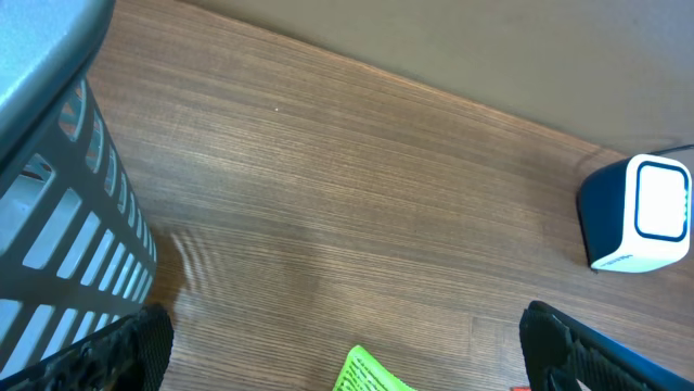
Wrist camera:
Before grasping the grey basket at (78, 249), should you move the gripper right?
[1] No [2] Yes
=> 1
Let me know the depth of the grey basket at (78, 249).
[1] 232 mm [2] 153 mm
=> 2
